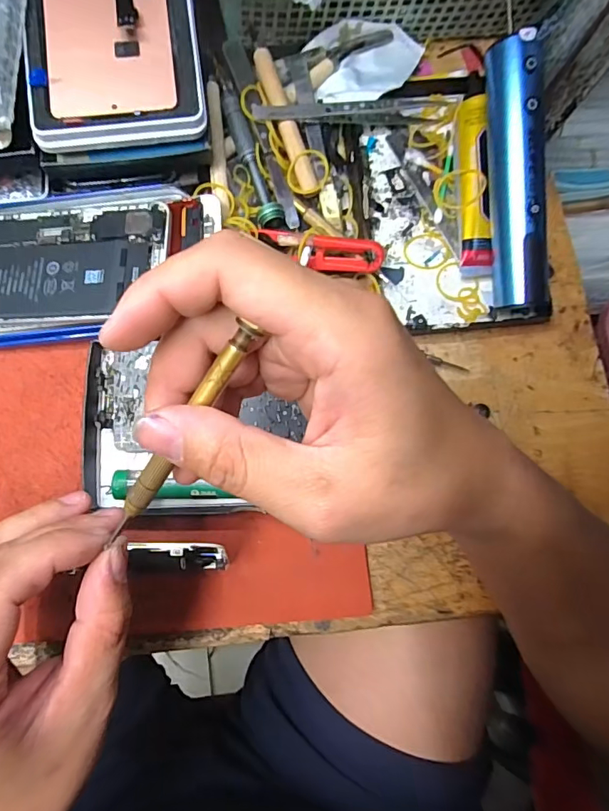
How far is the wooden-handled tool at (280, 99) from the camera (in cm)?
31.5
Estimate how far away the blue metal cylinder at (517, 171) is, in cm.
28.4
